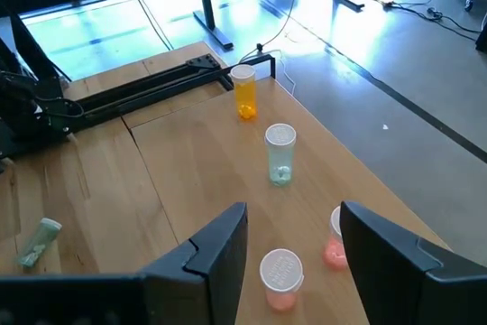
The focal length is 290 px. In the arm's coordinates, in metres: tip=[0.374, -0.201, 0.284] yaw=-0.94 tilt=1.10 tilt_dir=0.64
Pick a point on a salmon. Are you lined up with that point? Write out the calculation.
Salmon: at (280, 274)
Spot straight below the gripper: (293, 290)
Gap right in the image ≈ -0.007 m
Gap up in the image ≈ 0.009 m
Image right, in the arm's axes = (cos(yaw), sin(yaw)) = (cos(-0.94), sin(-0.94)) = (0.590, -0.808)
Image up, in the arm's axes = (-sin(yaw), cos(yaw)) = (0.808, 0.590)
Move = gap right × image right + gap up × image up = -0.007 × (0.590, -0.808) + 0.009 × (0.808, 0.590) = (0.003, 0.011) m
Goal = tip + move = (0.374, -0.201) + (0.003, 0.011) = (0.377, -0.190) m
Distance to move = √(0.003² + 0.011²) = 0.011 m
Lined up (within 0.02 m)? 0.011 < 0.02, so yes
